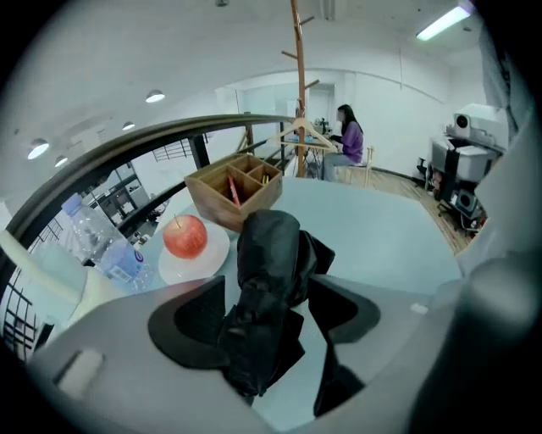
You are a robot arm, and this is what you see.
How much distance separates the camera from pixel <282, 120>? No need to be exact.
About 54 inches
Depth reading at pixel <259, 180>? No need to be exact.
About 14 inches
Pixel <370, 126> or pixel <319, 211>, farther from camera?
Pixel <370, 126>
